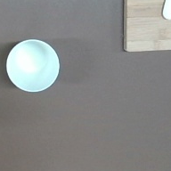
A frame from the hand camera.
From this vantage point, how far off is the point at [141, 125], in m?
Approximately 0.627m.

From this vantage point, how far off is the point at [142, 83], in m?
Approximately 0.610m.

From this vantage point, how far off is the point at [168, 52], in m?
Approximately 0.605m.

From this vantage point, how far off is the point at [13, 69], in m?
Approximately 0.517m.

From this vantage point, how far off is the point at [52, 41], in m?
Approximately 0.567m.

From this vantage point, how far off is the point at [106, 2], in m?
Approximately 0.568m.

